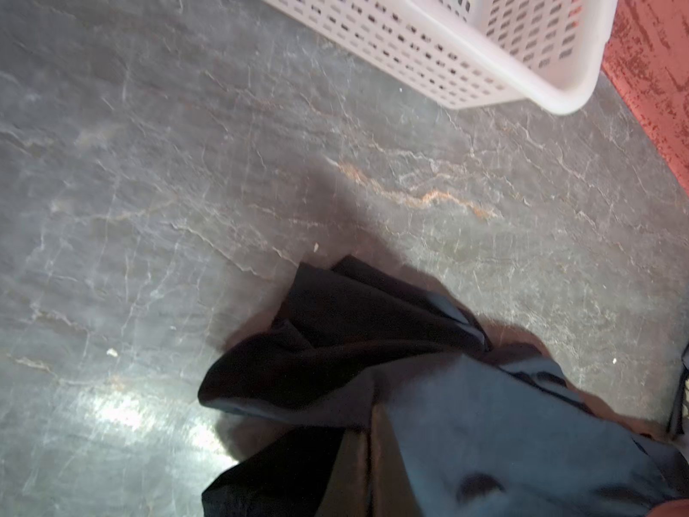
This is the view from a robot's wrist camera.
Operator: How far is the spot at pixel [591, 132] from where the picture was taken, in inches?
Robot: 13.2 in
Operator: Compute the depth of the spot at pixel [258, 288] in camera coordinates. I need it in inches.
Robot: 8.8 in
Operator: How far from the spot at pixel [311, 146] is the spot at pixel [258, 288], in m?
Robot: 0.110 m
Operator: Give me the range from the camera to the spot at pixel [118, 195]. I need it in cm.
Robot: 19.6 cm
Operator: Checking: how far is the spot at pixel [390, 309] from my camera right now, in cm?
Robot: 24.8 cm
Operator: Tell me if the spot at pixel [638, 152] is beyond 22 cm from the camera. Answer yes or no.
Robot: yes
